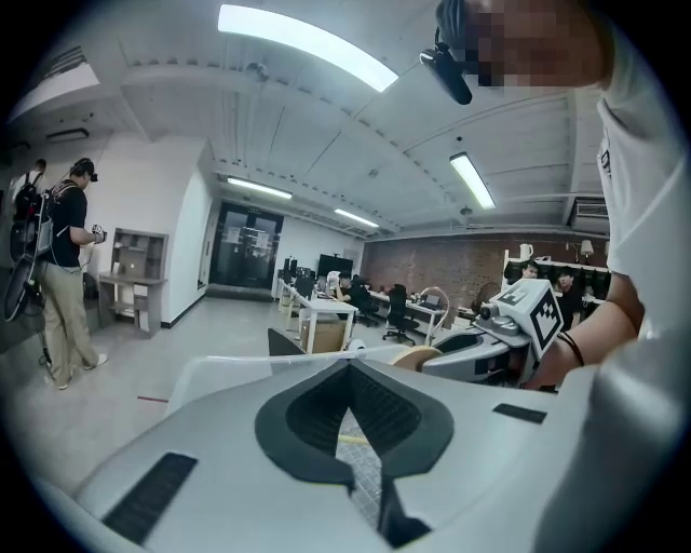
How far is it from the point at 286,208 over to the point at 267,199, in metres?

roughly 0.60 m

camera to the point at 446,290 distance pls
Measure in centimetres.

roughly 335 cm

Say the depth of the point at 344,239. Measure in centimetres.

roughly 563 cm

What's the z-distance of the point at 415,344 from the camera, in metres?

roughly 3.08 m

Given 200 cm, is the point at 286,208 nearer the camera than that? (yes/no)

no

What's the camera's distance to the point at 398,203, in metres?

roughly 3.34 m

